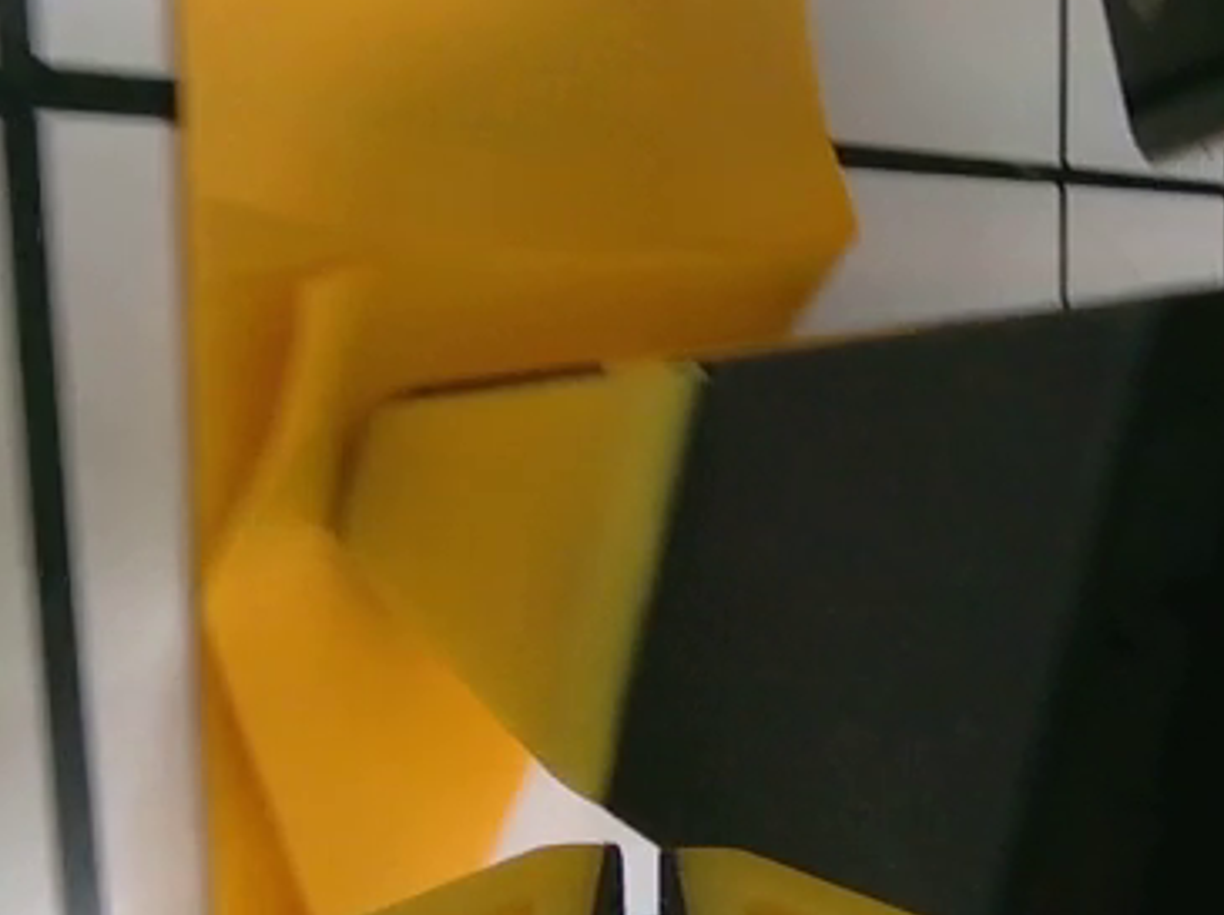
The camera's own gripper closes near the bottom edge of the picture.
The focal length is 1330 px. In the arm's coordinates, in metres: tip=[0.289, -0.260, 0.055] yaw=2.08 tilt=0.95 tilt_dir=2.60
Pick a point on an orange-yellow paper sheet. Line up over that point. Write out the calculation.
Orange-yellow paper sheet: at (508, 129)
Spot straight below the gripper: (260, 779)
Offset right in the image ≈ 0.031 m
Offset up in the image ≈ 0.064 m
Image right, in the arm's axes = (cos(yaw), sin(yaw)) = (cos(2.08), sin(2.08)) = (-0.487, 0.873)
Image up, in the arm's axes = (-sin(yaw), cos(yaw)) = (-0.873, -0.487)
Move = offset right * image right + offset up * image up = 0.031 * (-0.487, 0.873) + 0.064 * (-0.873, -0.487) = (-0.071, -0.004) m
Target = tip + move = (0.289, -0.260) + (-0.071, -0.004) = (0.218, -0.264) m
Length of the move = sqrt((-0.071)^2 + (-0.004)^2) = 0.071 m
Lined up already (within 0.02 m)? 0.071 >= 0.02, so no
